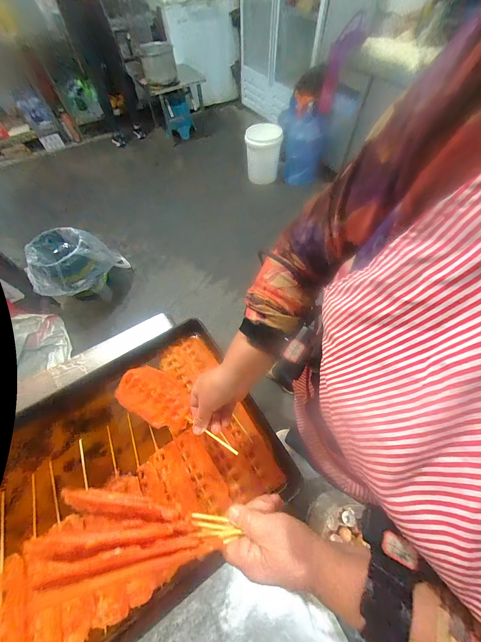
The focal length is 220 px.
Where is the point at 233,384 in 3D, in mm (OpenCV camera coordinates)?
(-10, 89, 313)

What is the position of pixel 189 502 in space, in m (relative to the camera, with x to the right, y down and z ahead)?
(-0.089, 0.316, 0.390)

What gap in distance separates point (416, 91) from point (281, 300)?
20.7 centimetres

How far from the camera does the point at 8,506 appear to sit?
0.410 m

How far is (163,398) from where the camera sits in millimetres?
386

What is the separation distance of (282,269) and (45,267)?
1452 mm

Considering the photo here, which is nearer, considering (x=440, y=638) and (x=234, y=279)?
(x=440, y=638)

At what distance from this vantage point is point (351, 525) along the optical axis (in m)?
0.787

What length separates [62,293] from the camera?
1259 mm

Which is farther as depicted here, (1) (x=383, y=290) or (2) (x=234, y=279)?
(2) (x=234, y=279)

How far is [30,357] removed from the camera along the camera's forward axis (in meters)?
1.092

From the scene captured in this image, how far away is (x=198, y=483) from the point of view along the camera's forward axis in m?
0.407

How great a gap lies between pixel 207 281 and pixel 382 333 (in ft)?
4.988

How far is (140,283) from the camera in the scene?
5.274ft

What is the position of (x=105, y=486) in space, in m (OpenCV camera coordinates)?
(-0.247, 0.302, 0.410)

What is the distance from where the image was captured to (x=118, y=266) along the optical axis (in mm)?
1558

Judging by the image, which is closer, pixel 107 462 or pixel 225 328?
pixel 107 462

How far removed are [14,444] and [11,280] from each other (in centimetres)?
126.1

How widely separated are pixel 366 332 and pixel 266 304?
13.2cm

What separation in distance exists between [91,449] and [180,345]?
0.268 metres

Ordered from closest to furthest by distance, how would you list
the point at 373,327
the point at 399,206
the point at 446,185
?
the point at 446,185 → the point at 399,206 → the point at 373,327

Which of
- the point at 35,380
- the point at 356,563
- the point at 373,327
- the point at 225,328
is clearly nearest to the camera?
the point at 373,327

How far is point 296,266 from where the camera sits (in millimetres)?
297
